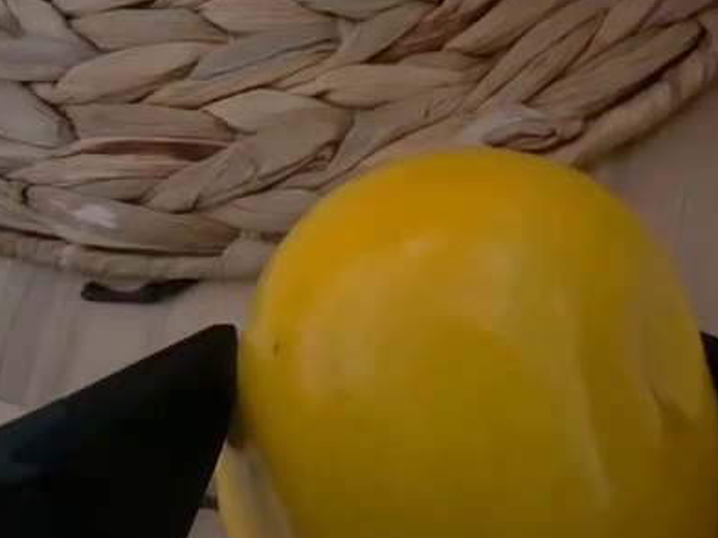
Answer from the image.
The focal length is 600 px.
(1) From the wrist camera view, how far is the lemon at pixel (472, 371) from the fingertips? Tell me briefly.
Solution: The gap between the jaw tips and the lemon at pixel (472, 371) is about 1.2 in.
